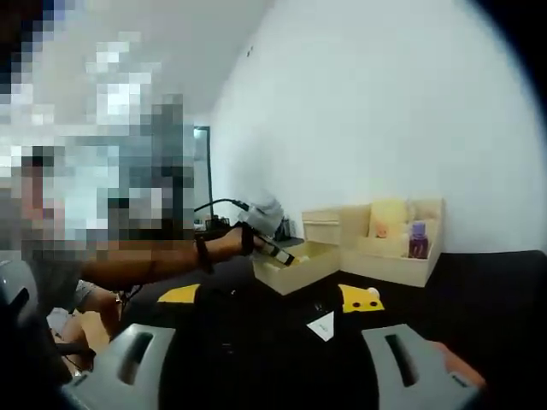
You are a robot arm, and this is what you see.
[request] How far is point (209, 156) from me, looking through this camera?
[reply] 267 centimeters
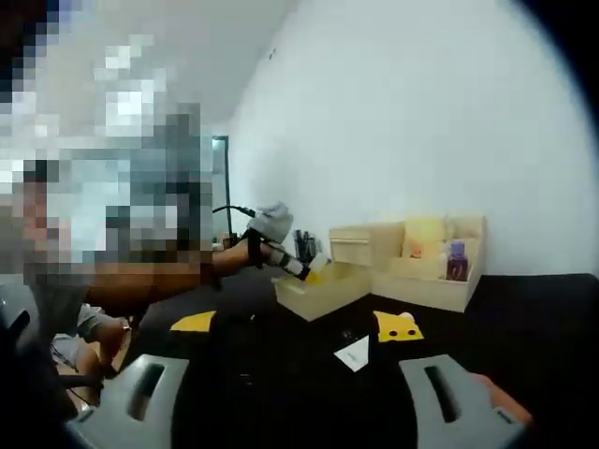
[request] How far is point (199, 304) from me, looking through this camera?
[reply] 41 centimeters
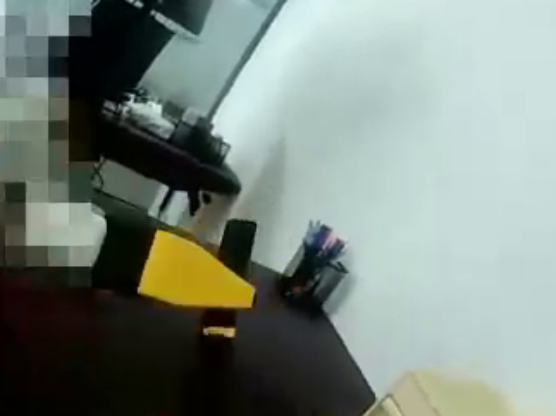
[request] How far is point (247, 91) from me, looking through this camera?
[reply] 192 centimeters
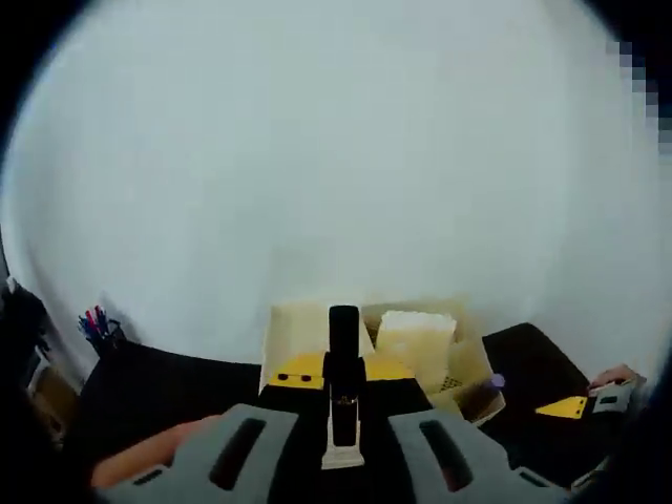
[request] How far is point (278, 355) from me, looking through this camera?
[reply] 24 centimeters
